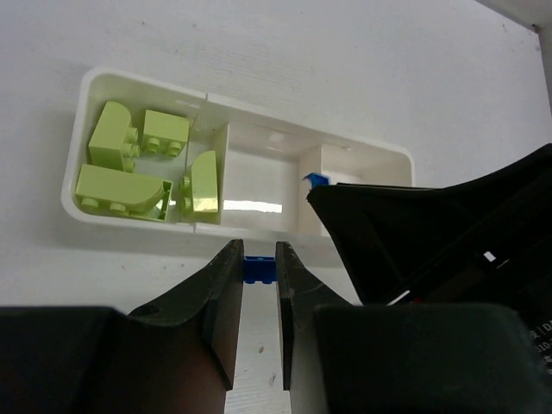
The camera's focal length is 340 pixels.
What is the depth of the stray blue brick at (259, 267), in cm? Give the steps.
Real size ≈ 1.0 cm
Endpoints: (259, 256), (259, 280)
Size in pixels = 280 - 256 = 24 px
Depth = focal length * real size / size in pixels = 340 * 1.0 / 24 = 14.2 cm
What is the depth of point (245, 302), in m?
0.288
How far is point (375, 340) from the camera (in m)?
0.032
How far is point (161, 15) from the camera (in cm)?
29.5
